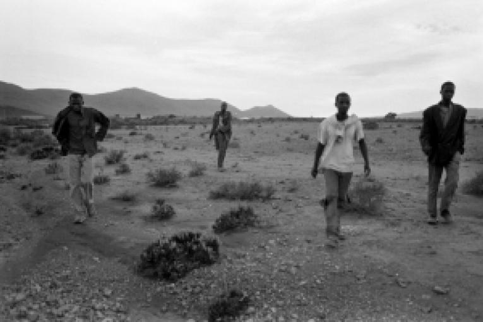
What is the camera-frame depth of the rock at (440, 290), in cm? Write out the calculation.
Edge pixels: (432, 288), (448, 292)
Physical size across the line of sight: about 17.6 cm
Size in the image = sqrt((448 - 432)^2 + (292 - 288)^2) = 16 px
Focal length: about 380 px
Distance from the camera = focal length * physical size / size in the image = 380 * 17.6 / 16 = 418.0 cm
